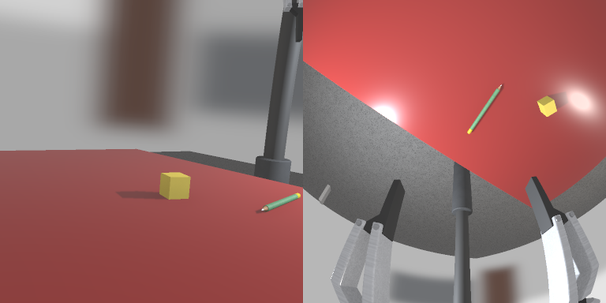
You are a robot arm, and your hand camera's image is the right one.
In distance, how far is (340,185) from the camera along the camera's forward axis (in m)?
1.666

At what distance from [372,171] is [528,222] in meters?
2.738

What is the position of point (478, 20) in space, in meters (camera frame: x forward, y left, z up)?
(0.183, -0.047, 0.257)

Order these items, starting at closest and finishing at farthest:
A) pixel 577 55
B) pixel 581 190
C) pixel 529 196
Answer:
pixel 529 196 → pixel 577 55 → pixel 581 190

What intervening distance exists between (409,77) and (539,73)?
29.3 cm

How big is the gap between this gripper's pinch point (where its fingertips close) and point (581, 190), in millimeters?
2762

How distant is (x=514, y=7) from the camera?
152mm

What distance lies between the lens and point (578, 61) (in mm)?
194

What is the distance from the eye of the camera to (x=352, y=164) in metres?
1.338

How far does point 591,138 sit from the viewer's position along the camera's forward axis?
327mm

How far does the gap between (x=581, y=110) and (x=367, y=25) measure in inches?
23.73

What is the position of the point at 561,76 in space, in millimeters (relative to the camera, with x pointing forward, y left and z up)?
(231, -261, 184)

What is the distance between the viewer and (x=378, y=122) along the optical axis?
40.03 inches

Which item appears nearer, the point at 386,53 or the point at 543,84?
the point at 386,53

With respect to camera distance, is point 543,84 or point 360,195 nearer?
point 543,84

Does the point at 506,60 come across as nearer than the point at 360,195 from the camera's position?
Yes

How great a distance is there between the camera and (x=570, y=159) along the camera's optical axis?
1.276ft

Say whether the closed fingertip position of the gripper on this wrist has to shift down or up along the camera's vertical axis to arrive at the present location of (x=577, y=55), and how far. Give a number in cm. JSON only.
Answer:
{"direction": "up", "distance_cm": 27.0}

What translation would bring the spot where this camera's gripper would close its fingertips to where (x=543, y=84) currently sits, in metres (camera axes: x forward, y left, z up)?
(0.143, -0.198, 0.188)

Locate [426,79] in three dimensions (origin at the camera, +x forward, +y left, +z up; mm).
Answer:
(265, 60, 155)

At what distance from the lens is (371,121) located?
3.301 feet

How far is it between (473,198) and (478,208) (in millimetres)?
261

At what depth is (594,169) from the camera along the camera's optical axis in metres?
1.309

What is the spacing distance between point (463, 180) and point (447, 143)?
33.0 cm

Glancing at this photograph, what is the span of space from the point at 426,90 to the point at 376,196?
1947 millimetres

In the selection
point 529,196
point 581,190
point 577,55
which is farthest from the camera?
point 581,190

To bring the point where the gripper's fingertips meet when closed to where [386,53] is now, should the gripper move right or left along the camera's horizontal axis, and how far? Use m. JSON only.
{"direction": "left", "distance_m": 0.160}
